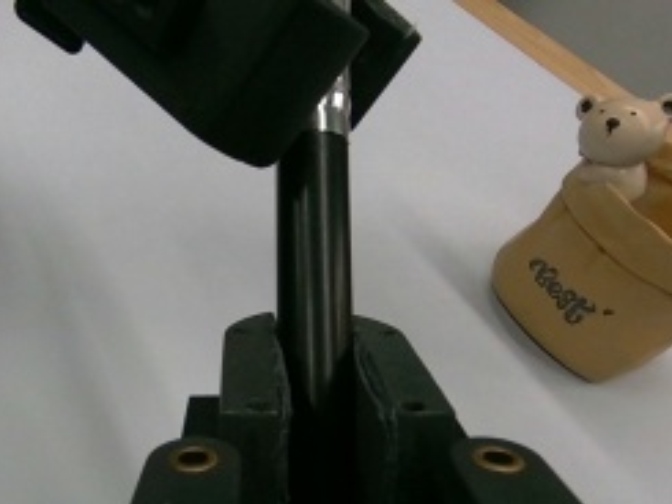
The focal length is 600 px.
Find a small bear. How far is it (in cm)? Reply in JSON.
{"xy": [624, 121], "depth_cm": 20.9}
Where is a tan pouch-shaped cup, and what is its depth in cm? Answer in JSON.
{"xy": [618, 269], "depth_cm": 22.3}
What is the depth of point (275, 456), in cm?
7.5
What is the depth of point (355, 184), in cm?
32.8
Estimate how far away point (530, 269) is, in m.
0.258
